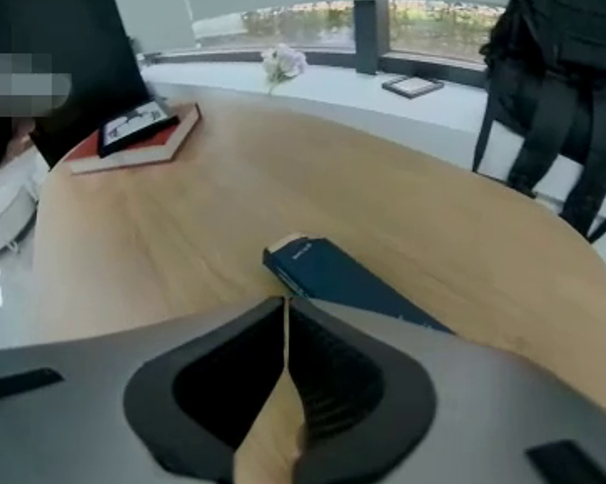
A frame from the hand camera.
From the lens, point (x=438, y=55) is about 0.59 meters away.
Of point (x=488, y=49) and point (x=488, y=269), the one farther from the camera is point (x=488, y=49).
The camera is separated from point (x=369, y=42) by 0.58 meters.
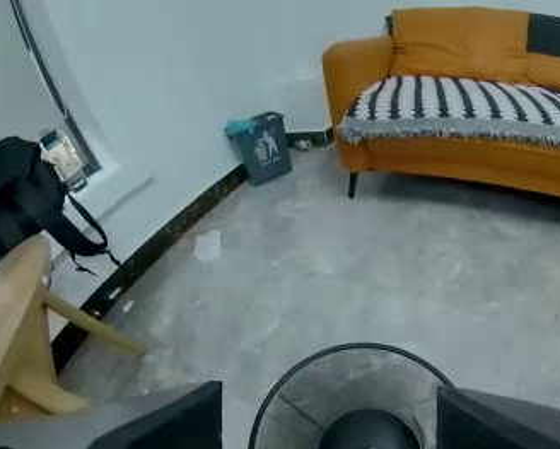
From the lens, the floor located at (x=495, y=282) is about 0.50 meters away.
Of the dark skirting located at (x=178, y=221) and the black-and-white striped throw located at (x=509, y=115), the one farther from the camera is the dark skirting.
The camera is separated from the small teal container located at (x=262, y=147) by 1.19 meters.
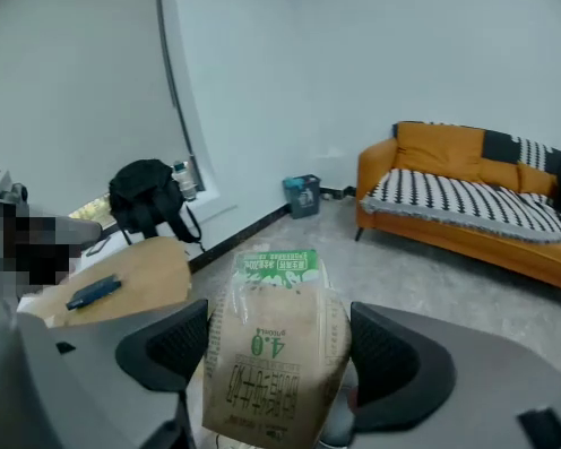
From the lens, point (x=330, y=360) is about 0.06 meters away.
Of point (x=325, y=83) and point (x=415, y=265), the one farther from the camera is point (x=325, y=83).
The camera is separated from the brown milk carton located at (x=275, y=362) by 0.06 meters.
